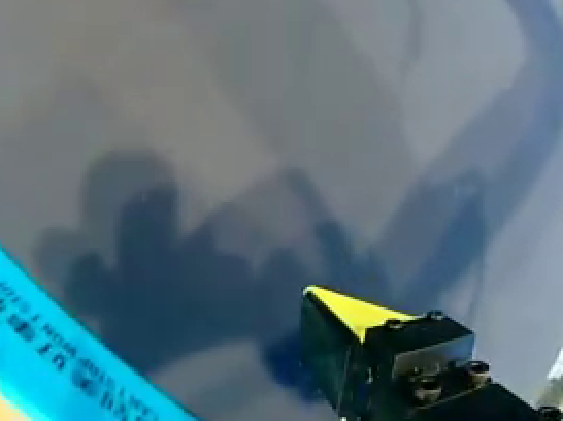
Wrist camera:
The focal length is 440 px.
Query: How far is the spot at (42,261) from me, looking through this camera? Round it. Spell it out.
Result: twenty-eight centimetres
Query: Tell me the distance from the viewpoint to the spot at (489,242). Round it. Spell it out.
Result: forty centimetres
Query: Along the viewing direction, how far away is the spot at (170,157)? Round it. Spell it out.
Result: thirty-one centimetres
Query: What is the true 3D distance from the spot at (42,261) to the spot at (291,141)? Round it. Spell it out.
Result: twenty-one centimetres
Query: What is the depth value of the spot at (291,141)? Round it. Spell it out.
Result: thirty-four centimetres
Query: distance camera the spot at (442,205)
Round it. Spell it out.
Result: thirty-eight centimetres
Query: The spot at (104,11) — depth? Round it. Spell it out.
Result: thirty centimetres
